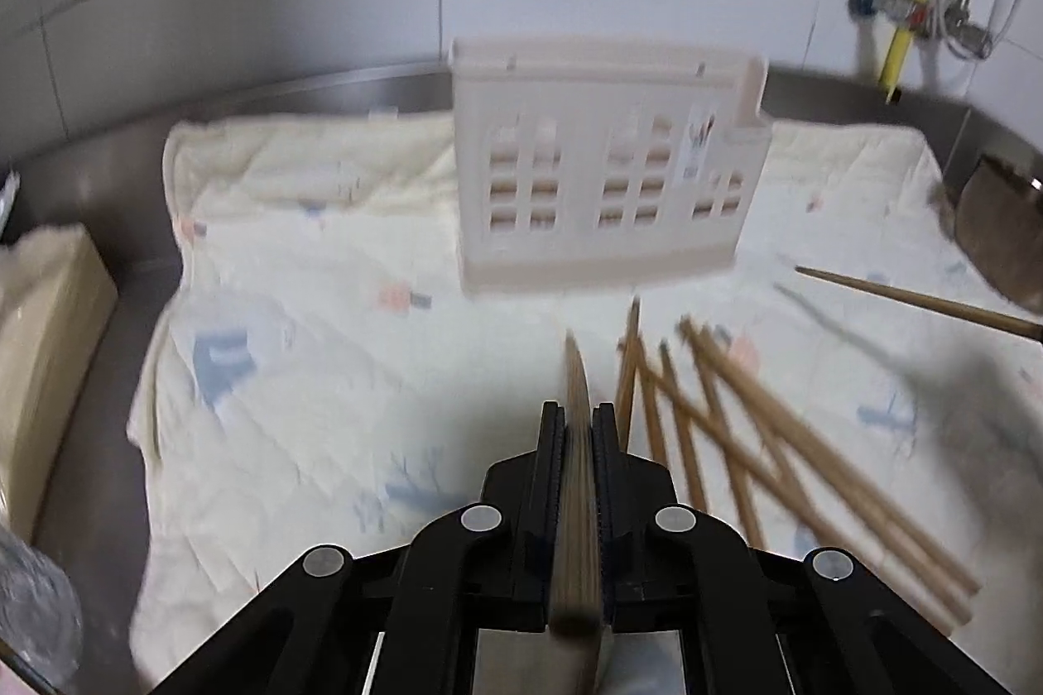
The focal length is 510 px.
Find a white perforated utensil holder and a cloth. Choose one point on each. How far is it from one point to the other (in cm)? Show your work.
White perforated utensil holder: at (608, 164), depth ≈ 25.1 cm
Cloth: at (324, 391), depth ≈ 22.7 cm
Difference in the image plane ≈ 18.2 cm
Depth difference = 25.1 − 22.7 = 2.4 cm
Distance = √(difference in the image plane² + depth difference²) = √(18.2² + 2.4²) = 18.4 cm
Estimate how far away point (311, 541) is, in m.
0.171
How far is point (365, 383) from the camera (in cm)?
23.6
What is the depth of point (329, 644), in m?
0.047
